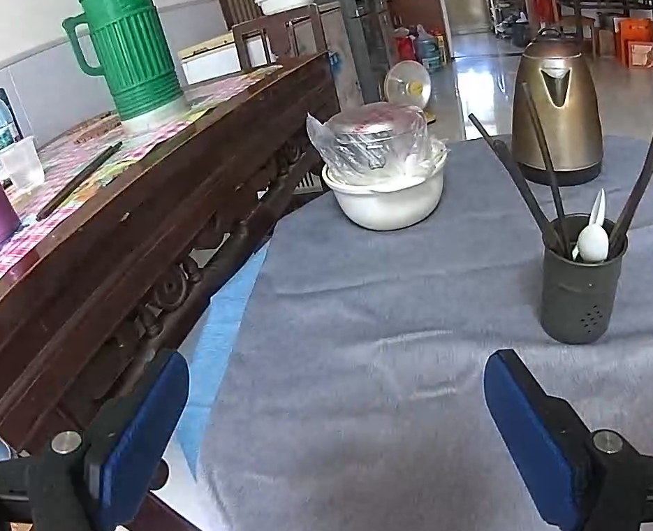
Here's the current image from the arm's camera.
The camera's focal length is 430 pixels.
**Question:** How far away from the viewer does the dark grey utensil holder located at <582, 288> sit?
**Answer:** 0.319 metres

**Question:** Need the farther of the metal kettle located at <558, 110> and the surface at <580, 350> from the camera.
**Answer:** the metal kettle located at <558, 110>

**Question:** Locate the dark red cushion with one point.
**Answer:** no dark red cushion visible

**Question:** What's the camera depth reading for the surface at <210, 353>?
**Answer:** 0.479 metres

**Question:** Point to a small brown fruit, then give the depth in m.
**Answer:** not in the image

